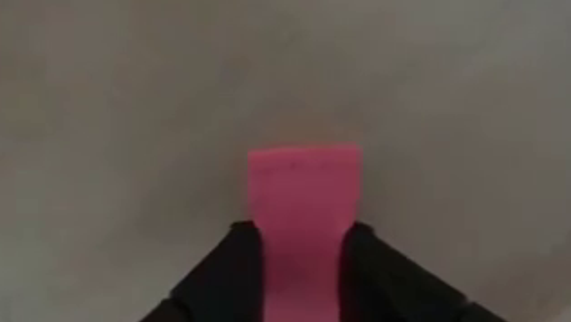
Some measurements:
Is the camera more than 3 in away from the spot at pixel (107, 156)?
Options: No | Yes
Yes
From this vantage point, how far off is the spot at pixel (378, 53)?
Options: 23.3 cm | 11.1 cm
11.1 cm
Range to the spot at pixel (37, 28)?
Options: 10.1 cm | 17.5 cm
10.1 cm
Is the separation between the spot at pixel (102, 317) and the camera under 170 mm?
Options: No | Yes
Yes
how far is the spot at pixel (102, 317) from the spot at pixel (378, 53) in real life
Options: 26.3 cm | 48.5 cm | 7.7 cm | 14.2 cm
7.7 cm
